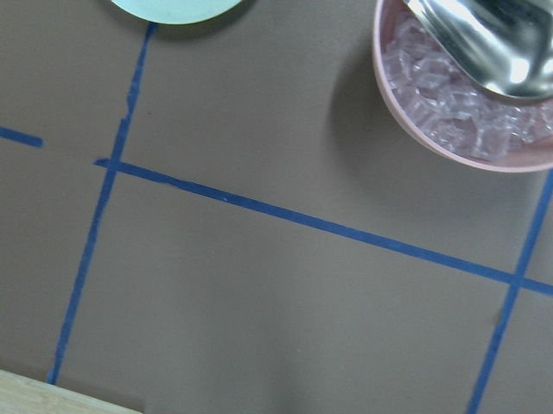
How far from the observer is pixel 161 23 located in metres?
0.380

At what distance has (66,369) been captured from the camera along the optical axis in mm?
399

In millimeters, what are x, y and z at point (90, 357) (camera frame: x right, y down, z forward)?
(-187, 152, 398)

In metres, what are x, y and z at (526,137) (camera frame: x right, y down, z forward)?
(0.203, -0.056, 0.326)

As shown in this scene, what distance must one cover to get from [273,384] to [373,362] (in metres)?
0.100

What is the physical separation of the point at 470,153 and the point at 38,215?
40.2 cm

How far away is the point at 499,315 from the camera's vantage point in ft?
1.253

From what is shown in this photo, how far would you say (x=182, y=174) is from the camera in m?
0.386

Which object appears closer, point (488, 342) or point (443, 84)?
point (443, 84)

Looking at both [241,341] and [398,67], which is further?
[241,341]

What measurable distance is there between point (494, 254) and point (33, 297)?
45.2 cm

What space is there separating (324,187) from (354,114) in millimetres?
75

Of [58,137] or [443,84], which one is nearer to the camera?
[443,84]

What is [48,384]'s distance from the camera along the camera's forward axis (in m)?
0.394

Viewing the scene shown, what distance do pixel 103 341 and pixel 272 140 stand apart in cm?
26.0

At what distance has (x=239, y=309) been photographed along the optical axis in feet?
1.281

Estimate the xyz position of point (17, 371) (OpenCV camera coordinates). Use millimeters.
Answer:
(-262, 167, 401)

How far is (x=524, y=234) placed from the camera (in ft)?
1.239

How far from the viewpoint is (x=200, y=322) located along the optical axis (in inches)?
15.45

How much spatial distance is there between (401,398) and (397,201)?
192 mm

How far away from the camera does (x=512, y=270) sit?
0.380 metres
